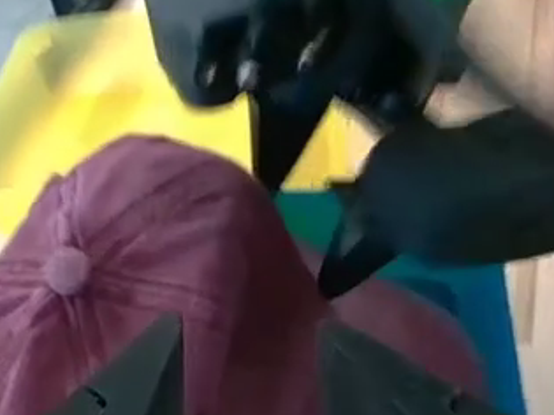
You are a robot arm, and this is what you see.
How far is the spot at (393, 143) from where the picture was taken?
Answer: Maybe 17.7 centimeters.
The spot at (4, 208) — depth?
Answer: Looks like 35.0 centimeters.
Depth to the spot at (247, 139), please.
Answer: Close to 43.5 centimeters.
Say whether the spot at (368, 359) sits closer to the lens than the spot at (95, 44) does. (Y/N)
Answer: Y
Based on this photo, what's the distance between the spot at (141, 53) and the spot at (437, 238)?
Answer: About 38.5 centimeters.
